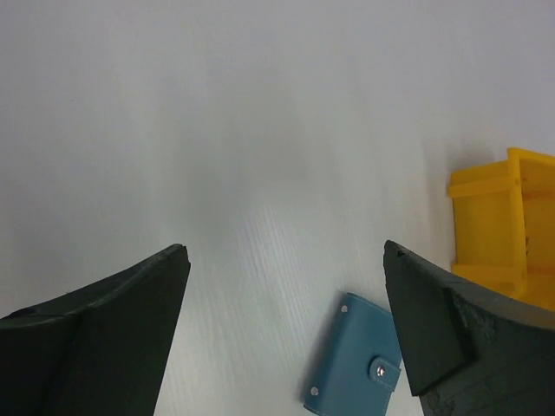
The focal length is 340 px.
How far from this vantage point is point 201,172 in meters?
0.273

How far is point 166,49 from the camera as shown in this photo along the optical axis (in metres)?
0.271

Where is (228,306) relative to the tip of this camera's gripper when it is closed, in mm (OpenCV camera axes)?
(-44, 59, 122)

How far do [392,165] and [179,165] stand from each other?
0.219m

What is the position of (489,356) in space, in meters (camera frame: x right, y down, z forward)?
(0.044, 0.031, 0.071)

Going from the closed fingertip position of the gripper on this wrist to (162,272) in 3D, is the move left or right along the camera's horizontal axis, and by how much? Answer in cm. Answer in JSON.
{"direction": "left", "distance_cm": 4.3}

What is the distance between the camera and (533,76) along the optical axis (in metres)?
0.497

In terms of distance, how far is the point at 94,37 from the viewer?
0.249 meters

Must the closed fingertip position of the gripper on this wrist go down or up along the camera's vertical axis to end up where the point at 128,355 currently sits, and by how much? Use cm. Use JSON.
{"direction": "down", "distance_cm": 2.2}

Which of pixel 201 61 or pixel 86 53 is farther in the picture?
pixel 201 61

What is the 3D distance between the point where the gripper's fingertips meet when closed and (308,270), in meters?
0.161

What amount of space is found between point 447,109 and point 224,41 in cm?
27.6

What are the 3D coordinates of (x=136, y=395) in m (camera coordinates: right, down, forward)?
(-0.043, 0.055, 0.099)

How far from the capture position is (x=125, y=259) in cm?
24.3

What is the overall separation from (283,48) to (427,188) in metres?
0.217

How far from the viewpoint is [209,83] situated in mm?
283

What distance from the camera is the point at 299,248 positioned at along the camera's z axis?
30.4 centimetres

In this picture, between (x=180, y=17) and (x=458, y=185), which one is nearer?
(x=180, y=17)

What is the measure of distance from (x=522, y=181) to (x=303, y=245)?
0.280 metres

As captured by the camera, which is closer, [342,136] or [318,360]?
[318,360]

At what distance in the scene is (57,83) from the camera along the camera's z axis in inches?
9.28

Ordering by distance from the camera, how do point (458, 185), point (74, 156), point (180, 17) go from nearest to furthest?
point (74, 156)
point (180, 17)
point (458, 185)

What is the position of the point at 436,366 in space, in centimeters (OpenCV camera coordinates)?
(4.4, 4.5, 9.5)

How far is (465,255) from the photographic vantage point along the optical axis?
14.70 inches

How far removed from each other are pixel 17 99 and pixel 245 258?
195 mm

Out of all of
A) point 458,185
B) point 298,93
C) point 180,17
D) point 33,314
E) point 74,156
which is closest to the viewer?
point 33,314
